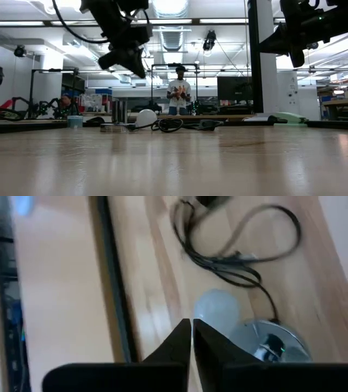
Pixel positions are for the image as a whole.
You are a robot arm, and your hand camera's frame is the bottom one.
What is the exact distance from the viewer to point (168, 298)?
0.990 ft

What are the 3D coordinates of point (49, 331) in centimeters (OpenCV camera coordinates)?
(-47.2, 13.5, 65.5)

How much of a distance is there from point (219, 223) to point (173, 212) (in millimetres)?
87

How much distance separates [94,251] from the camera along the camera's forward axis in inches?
16.99

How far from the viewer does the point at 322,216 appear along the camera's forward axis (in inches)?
6.91

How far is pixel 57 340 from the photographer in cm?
60.7

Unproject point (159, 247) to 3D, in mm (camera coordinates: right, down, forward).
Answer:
(-29, -85, 310)

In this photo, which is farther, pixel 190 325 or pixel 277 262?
pixel 277 262

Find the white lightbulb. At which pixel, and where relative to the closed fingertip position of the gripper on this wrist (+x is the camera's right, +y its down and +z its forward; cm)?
(216,308), offset (4.8, -0.2, 13.8)

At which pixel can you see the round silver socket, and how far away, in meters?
(266,346), 0.201 meters

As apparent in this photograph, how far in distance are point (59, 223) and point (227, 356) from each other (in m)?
0.68

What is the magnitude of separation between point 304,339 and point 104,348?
1.300 ft

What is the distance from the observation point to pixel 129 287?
363mm

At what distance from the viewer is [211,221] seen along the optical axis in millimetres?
248

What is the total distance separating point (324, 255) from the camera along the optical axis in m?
0.18

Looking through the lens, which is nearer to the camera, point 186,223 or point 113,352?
point 186,223

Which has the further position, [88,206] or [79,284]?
[79,284]

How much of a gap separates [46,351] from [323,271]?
867mm

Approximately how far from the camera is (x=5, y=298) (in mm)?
1274
